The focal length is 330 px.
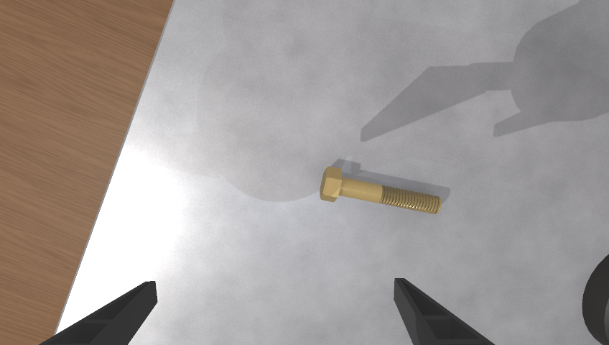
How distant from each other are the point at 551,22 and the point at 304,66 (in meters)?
0.154

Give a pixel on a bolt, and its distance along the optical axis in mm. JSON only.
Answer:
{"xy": [375, 192], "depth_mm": 200}

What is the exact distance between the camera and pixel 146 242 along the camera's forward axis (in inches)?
8.43

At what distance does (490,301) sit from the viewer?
233 millimetres

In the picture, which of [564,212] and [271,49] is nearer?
[271,49]

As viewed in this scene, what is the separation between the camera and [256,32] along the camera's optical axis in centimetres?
19.6

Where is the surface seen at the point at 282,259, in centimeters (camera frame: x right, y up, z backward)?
(-1.5, -5.8, -22.0)

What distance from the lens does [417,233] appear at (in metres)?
0.222

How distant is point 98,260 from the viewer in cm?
21.4

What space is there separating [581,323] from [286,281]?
0.216 m

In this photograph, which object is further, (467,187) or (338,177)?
(467,187)

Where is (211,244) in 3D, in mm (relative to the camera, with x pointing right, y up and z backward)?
(-61, -47, -216)

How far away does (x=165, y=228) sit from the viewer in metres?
0.213

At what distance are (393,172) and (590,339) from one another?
197mm

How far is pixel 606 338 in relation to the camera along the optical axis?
8.78 inches

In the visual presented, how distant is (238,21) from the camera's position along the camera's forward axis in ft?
0.638

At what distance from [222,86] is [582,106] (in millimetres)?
230

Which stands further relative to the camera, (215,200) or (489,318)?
(489,318)
